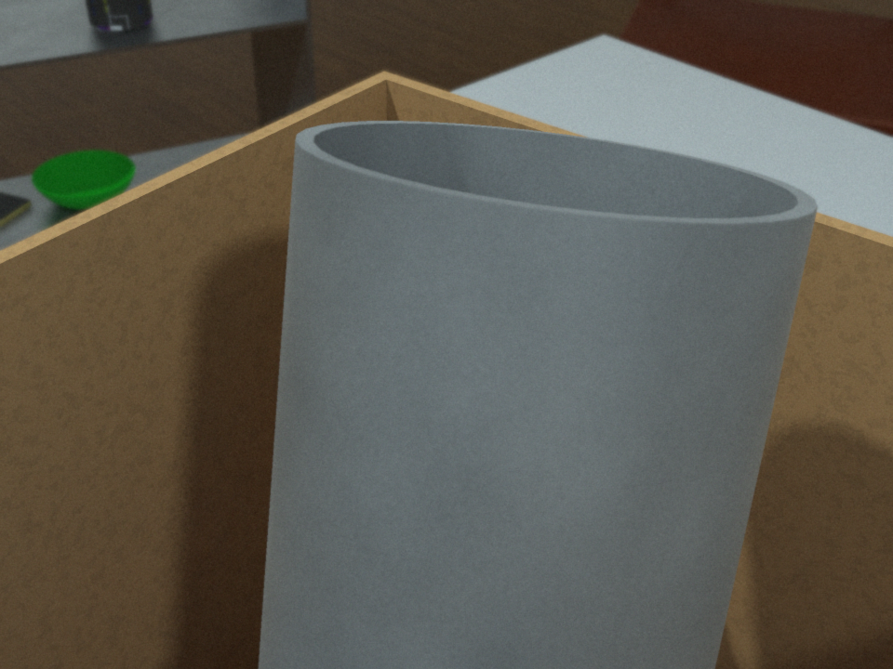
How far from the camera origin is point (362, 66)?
8.840ft

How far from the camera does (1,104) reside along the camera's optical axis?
97.40 inches

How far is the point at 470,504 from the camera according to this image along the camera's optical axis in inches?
6.23

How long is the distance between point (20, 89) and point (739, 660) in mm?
2557

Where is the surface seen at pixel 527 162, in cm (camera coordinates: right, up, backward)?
(1.7, 3.6, -22.7)

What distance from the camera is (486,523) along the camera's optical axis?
15.8cm

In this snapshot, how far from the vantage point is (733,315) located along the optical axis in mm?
156

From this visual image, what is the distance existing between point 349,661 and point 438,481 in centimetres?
3.8

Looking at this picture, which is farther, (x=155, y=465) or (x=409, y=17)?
(x=409, y=17)

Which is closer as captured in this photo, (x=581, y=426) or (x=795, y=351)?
(x=581, y=426)

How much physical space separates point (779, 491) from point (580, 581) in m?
0.151

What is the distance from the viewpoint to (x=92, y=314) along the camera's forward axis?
10.06 inches

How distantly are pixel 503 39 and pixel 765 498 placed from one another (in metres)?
2.694

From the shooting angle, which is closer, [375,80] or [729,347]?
[729,347]

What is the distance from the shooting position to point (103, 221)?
0.813ft

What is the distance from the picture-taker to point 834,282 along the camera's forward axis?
254 millimetres

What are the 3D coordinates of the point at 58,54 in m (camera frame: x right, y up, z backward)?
(-0.468, 0.338, -1.298)

